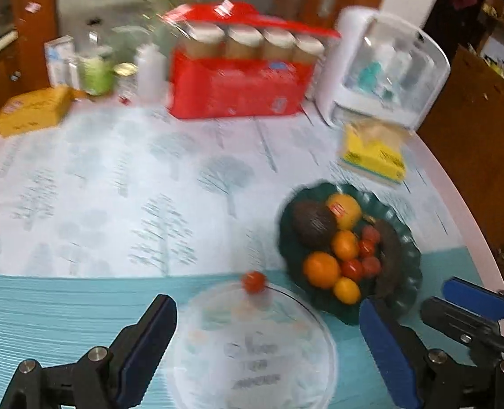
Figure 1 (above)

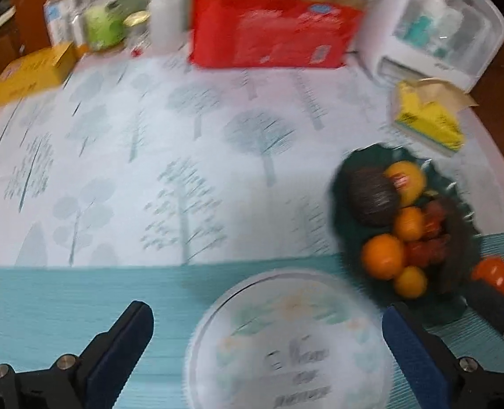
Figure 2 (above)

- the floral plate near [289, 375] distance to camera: 202 millimetres
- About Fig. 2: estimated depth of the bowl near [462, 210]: 295 millimetres
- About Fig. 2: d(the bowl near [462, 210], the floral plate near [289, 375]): 309 millimetres
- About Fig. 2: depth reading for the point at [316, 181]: 311 millimetres
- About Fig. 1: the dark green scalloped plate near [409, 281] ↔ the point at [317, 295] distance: 149 millimetres
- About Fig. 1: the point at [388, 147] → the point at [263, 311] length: 384 millimetres
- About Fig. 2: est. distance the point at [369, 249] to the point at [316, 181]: 104 millimetres
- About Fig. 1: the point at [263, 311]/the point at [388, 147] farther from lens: the point at [388, 147]
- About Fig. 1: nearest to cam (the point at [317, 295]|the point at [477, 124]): the point at [317, 295]
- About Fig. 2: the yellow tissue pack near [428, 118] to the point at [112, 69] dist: 526 millimetres
